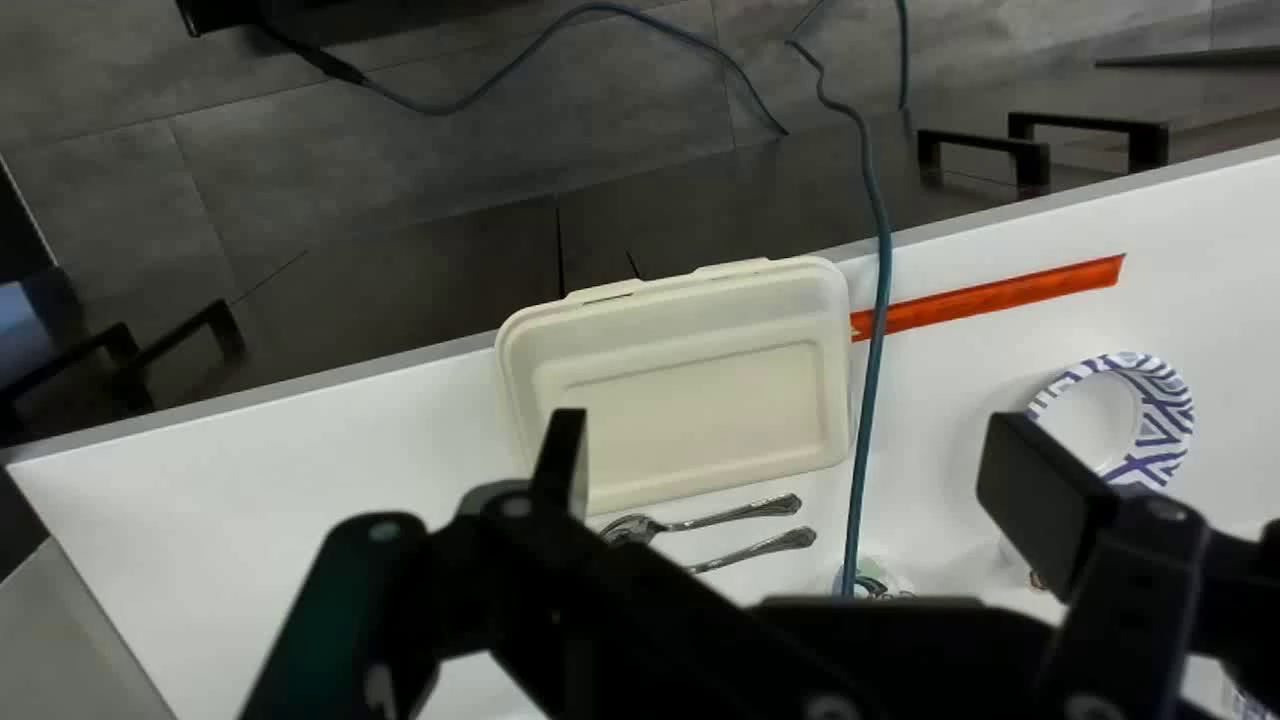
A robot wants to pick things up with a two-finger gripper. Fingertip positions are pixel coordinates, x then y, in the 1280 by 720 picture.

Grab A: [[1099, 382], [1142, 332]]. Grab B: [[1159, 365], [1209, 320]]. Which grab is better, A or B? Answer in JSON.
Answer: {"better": "A", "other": "finger_hits_object"}

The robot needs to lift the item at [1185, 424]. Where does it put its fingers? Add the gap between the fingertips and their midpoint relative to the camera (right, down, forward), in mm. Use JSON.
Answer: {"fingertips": [[1115, 396], [1162, 350]], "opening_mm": 48, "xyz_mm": [386, 8, 573]}

